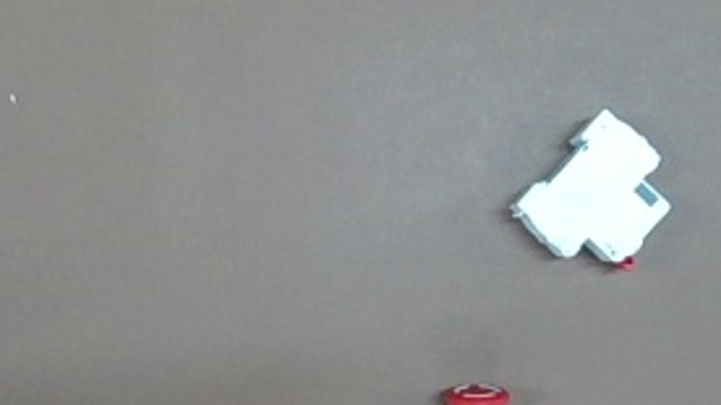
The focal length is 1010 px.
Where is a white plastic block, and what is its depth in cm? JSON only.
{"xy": [599, 207], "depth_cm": 57.4}
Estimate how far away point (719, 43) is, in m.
0.595
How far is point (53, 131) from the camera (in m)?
0.607
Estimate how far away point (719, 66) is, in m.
0.596
